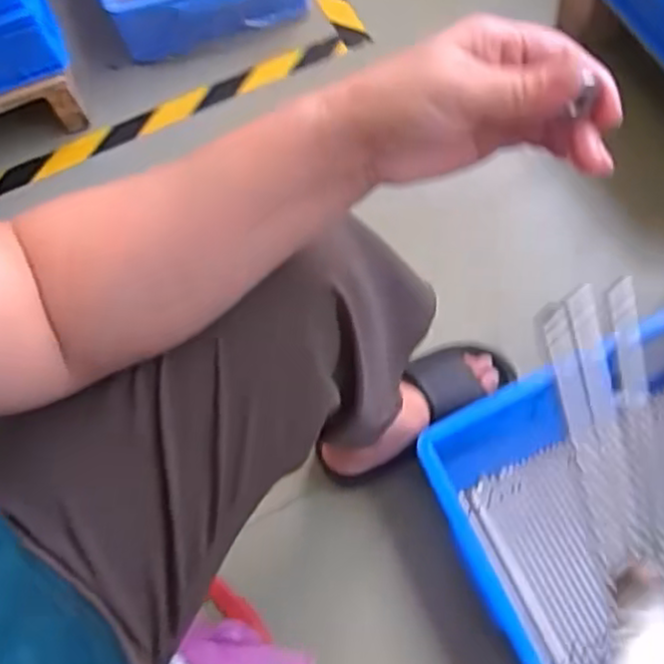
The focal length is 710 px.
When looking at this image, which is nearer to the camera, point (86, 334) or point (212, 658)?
point (86, 334)

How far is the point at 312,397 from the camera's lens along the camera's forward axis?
18.03 inches

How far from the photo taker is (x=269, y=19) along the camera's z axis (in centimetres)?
118.7

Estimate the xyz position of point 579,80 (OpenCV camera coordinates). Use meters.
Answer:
(0.118, -0.119, 0.324)

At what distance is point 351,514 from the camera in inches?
38.61

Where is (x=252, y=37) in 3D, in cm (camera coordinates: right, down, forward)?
(-12.8, -49.6, 121.2)

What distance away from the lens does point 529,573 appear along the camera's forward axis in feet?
2.49

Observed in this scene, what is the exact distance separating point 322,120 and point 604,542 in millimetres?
619

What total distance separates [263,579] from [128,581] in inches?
20.19

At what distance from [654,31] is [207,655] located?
2.963ft

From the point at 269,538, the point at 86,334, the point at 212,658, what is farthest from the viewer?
the point at 269,538

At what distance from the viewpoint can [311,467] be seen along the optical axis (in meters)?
0.83

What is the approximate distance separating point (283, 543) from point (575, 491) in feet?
1.32

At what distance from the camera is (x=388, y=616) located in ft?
2.93

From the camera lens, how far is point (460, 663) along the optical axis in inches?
33.00

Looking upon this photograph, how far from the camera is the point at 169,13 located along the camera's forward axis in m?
1.16

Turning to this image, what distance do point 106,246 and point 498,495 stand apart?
1.879ft

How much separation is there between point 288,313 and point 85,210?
0.12 m

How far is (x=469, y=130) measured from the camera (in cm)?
35.1

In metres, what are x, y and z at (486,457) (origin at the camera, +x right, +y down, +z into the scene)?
(0.185, 0.149, 0.826)

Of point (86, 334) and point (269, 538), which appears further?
point (269, 538)

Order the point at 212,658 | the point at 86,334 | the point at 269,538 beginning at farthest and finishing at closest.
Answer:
the point at 269,538, the point at 212,658, the point at 86,334
